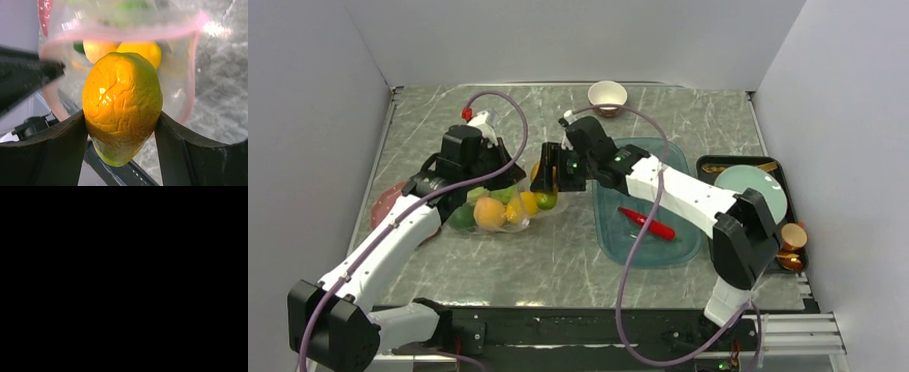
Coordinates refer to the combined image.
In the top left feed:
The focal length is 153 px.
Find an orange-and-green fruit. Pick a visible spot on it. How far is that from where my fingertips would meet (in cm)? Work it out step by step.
Where the fingertips would meet: pixel (121, 111), depth ≈ 14.9 cm
Orange-and-green fruit: pixel (122, 105), depth ≈ 9.4 cm
Ahead = object depth - fingertip depth = 9.4 - 14.9 = -5.5 cm
Right of the fingertips ≈ 0.2 cm
Down from the fingertips ≈ -1.0 cm
Straight-line distance = √(ahead² + right² + down²) = √((-5.5)² + 0.2² + (-1.0)²) = 5.6 cm
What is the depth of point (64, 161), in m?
0.088
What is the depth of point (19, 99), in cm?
12.4
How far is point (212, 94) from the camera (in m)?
0.239
